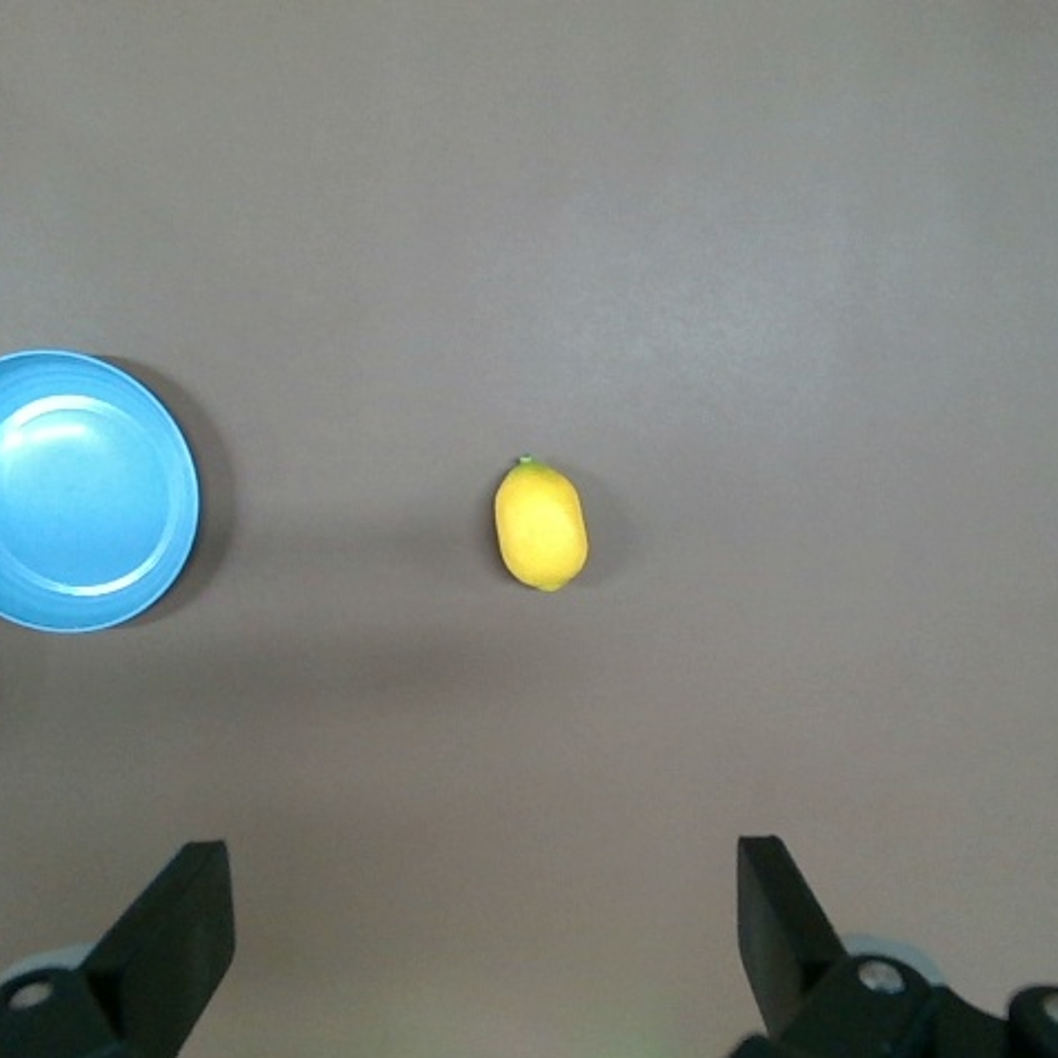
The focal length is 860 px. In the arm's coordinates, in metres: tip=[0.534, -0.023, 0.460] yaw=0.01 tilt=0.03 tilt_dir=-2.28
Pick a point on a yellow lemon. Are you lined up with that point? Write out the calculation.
Yellow lemon: pixel (534, 501)
Spot straight below the gripper: (534, 540)
Error right in the picture ~ 0.000 m
Error up in the picture ~ 0.025 m
Picture right, in the arm's axes = (cos(yaw), sin(yaw)) = (cos(0.01), sin(0.01)) = (1.000, 0.010)
Picture up, in the arm's axes = (-sin(yaw), cos(yaw)) = (-0.010, 1.000)
Move = error right * picture right + error up * picture up = 0.000 * (1.000, 0.010) + 0.025 * (-0.010, 1.000) = (0.000, 0.025) m
Goal = tip + move = (0.534, -0.023) + (0.000, 0.025) = (0.534, 0.002) m
Distance to move = sqrt(0.000**2 + 0.025**2) = 0.025 m
Lined up (within 0.02 m)? 0.025 >= 0.02, so no
